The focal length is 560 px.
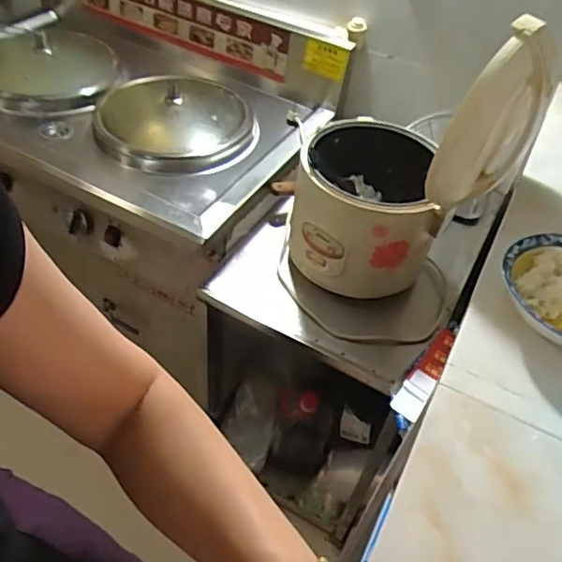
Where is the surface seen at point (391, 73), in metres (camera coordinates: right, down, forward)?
(0.246, -0.463, 1.244)

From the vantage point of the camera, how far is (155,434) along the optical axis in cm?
36.0

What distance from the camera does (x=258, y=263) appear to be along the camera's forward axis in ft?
3.298

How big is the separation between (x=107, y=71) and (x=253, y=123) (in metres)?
0.323

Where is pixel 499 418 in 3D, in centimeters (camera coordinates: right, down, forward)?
(21.9, 13.7, 55.8)

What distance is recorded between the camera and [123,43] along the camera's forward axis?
4.273 ft

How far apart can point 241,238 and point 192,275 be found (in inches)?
4.80

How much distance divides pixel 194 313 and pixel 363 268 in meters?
0.398

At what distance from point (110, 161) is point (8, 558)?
745 millimetres

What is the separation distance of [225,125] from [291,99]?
0.691 feet

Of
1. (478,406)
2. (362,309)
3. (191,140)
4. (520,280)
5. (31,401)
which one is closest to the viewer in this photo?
(31,401)

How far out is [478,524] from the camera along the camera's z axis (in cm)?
48.0

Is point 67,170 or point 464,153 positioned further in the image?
point 67,170

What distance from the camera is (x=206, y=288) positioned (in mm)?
944

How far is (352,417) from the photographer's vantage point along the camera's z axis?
129.7 centimetres

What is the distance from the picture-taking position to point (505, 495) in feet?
1.650

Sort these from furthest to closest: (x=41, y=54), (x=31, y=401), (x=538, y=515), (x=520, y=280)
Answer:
1. (x=41, y=54)
2. (x=520, y=280)
3. (x=538, y=515)
4. (x=31, y=401)

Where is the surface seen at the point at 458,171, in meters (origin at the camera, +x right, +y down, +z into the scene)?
(0.221, -0.136, 0.694)

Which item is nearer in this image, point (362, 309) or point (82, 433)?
point (82, 433)

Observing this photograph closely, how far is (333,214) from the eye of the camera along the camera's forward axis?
843 millimetres

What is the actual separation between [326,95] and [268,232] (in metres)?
0.350

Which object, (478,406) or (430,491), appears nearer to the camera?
(430,491)

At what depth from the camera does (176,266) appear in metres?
1.059
